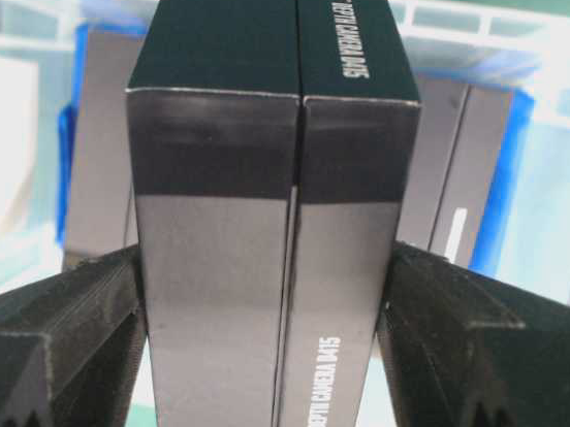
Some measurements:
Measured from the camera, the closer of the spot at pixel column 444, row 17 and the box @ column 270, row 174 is the box @ column 270, row 174.
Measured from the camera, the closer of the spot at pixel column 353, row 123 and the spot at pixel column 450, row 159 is the spot at pixel column 353, row 123.
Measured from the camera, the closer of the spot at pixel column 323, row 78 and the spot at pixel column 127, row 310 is the spot at pixel column 323, row 78.
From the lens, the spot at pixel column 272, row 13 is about 127mm away.
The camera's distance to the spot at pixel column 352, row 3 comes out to 135mm.
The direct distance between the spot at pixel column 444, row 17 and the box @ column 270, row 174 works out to 185mm.
